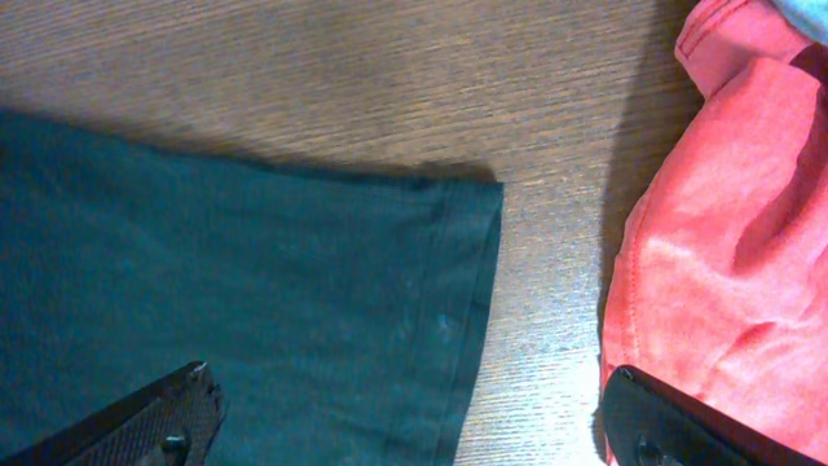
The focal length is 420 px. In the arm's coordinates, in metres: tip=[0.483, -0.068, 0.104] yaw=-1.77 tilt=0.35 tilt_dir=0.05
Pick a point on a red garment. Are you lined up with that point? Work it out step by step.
Red garment: at (717, 317)
Where the gripper would land: (431, 283)
Error right in the image ≈ 0.118 m
Error up in the image ≈ -0.006 m
Image right, in the arm's axes = (cos(yaw), sin(yaw)) = (cos(-1.77), sin(-1.77)) = (-0.198, -0.980)
Image up, in the arm's axes = (-sin(yaw), cos(yaw)) = (0.980, -0.198)
Move = error right × image right + error up × image up = 0.118 × (-0.198, -0.980) + (-0.006) × (0.980, -0.198) = (-0.029, -0.114) m
Goal = tip + move = (0.483, -0.068) + (-0.029, -0.114) = (0.454, -0.182) m
Length of the move = √((-0.029)² + (-0.114)²) = 0.118 m
Lined up (within 0.02 m)? 0.118 ≥ 0.02, so no
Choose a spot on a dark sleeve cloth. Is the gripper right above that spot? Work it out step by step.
Dark sleeve cloth: at (300, 276)
Where the gripper would land: (431, 283)
Error right in the image ≈ -0.066 m
Error up in the image ≈ 0.002 m
Image right, in the arm's axes = (cos(yaw), sin(yaw)) = (cos(-1.77), sin(-1.77)) = (-0.198, -0.980)
Image up, in the arm's axes = (-sin(yaw), cos(yaw)) = (0.980, -0.198)
Move = error right × image right + error up × image up = -0.066 × (-0.198, -0.980) + 0.002 × (0.980, -0.198) = (0.015, 0.064) m
Goal = tip + move = (0.483, -0.068) + (0.015, 0.064) = (0.498, -0.004) m
Length of the move = √(0.015² + 0.064²) = 0.066 m
Lined up (within 0.02 m)? 0.066 ≥ 0.02, so no
